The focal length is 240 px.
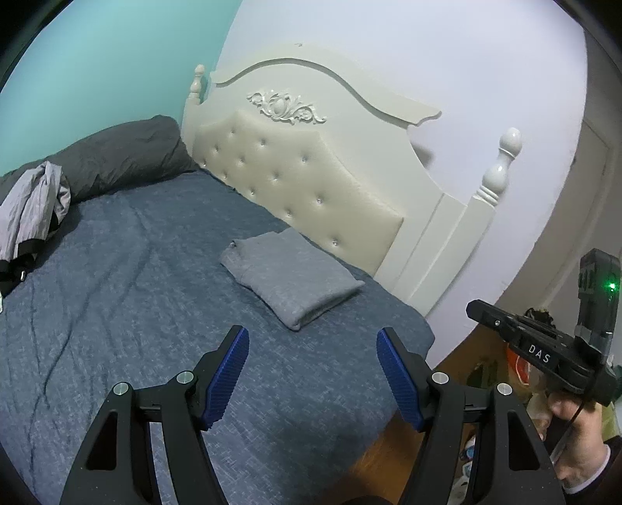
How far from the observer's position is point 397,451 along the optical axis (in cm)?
70.6

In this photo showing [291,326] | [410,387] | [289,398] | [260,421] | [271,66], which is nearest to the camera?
[410,387]

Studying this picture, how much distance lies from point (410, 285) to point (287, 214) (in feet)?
1.49

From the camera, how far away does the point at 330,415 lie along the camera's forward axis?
354mm

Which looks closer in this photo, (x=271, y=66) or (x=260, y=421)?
(x=260, y=421)

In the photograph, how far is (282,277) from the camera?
53.5cm

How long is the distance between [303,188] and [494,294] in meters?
0.67

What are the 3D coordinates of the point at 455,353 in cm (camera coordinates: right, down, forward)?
(85.7, 51.0, 119.2)

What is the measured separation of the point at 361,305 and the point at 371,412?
0.27 m

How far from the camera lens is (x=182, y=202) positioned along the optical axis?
0.77 meters

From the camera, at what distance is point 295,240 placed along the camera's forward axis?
0.67m

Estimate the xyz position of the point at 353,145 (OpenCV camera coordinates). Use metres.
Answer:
(0.115, -0.336, 0.593)

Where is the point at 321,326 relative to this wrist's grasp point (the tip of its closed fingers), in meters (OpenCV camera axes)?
(0.021, 0.090, 0.380)

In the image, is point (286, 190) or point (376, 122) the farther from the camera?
point (286, 190)

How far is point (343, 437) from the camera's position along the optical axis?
12.83 inches

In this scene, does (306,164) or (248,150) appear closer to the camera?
(306,164)

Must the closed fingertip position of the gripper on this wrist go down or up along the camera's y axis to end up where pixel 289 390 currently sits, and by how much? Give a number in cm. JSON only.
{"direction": "down", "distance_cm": 17.7}

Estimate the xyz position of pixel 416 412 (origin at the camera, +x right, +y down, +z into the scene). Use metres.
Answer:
(0.037, 0.051, 0.069)

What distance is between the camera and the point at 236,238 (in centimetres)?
69.6

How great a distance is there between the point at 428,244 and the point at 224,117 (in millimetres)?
921

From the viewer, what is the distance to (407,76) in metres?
0.49

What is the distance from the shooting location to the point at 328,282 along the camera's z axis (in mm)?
529

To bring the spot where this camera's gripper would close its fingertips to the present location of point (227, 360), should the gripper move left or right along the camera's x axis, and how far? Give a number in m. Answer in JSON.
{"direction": "left", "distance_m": 0.034}

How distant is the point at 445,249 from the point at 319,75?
0.62 metres

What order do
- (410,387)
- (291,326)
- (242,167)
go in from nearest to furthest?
(410,387) → (291,326) → (242,167)

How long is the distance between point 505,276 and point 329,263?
0.52 metres

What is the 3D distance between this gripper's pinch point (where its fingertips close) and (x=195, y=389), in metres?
0.07
